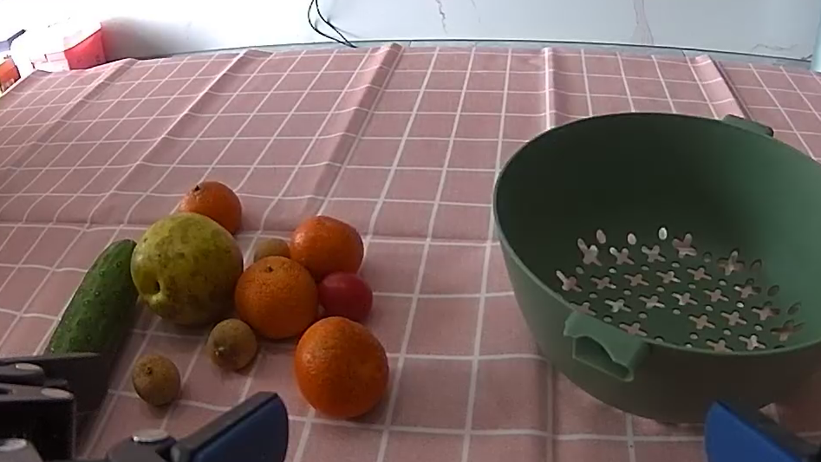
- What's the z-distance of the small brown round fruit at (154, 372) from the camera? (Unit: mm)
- 283 mm
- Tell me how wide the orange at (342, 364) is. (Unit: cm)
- 4.5 cm
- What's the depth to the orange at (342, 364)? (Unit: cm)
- 27.2 cm
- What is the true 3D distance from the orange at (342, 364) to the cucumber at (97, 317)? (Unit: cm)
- 14.9 cm
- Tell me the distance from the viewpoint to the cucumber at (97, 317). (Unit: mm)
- 296 mm
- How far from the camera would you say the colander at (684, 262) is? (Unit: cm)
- 37.3 cm
